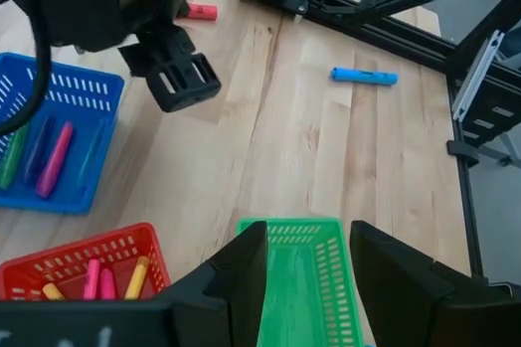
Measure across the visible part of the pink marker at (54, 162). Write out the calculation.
Actual size ≈ 8.6 cm
Edges: (41, 196), (70, 122)
Apparent size = sqrt((70 - 41)^2 + (196 - 122)^2) = 79 px
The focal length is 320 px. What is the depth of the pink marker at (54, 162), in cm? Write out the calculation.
Depth = focal length * actual size / apparent size = 320 * 8.6 / 79 = 34.8 cm
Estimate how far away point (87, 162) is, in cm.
34.2
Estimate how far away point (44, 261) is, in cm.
25.8
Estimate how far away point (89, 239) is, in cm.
26.6
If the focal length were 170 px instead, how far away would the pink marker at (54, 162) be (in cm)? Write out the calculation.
Depth = focal length * actual size / apparent size = 170 * 8.6 / 79 = 18.5 cm
